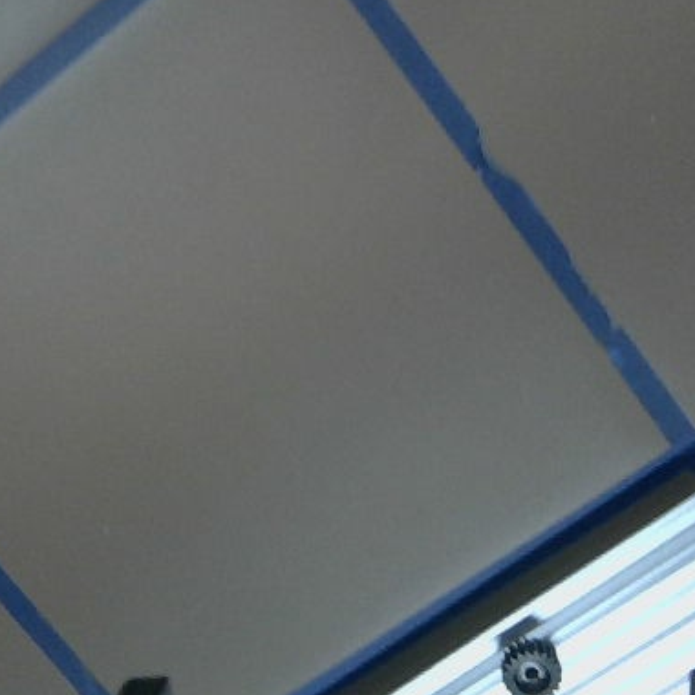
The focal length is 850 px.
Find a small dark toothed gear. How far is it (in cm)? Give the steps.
Location: (531, 670)
Edges: (502, 670), (560, 670)
Size in pixels = 560 - 502 = 58 px
Real size ≈ 2.1 cm
Distance from the camera = focal length × real size / size in pixels = 850 × 2.1 / 58 = 30.8 cm
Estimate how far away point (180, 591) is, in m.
0.33
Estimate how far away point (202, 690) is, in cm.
33.5
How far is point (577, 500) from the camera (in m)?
0.31
